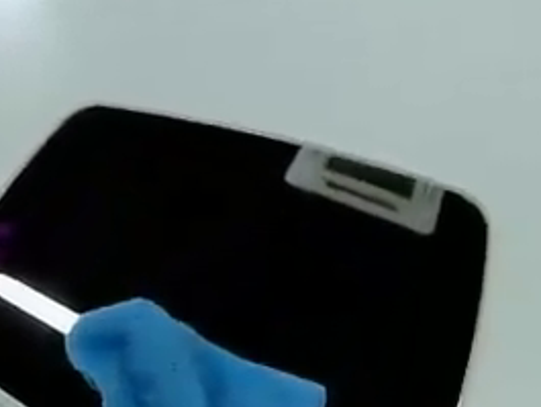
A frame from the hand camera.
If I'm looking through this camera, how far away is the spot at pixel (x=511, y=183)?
7.9 in.

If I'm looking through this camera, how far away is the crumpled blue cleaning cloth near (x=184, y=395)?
4.3 in.

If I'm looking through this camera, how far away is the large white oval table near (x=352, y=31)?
11.6 in.

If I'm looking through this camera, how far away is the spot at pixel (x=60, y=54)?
11.7 in.

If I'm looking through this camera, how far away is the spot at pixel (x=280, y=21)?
12.0 in.

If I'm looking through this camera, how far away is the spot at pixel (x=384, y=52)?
10.8 in.

